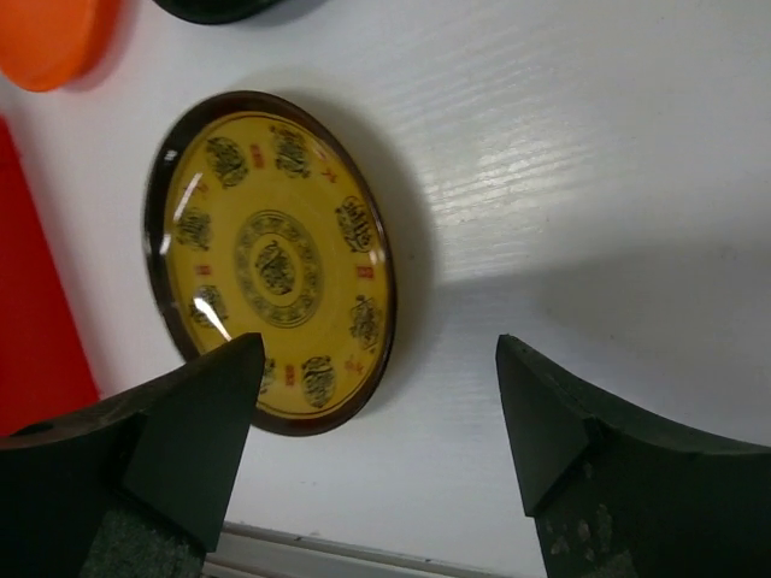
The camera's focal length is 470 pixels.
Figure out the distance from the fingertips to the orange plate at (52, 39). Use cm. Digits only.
26.0
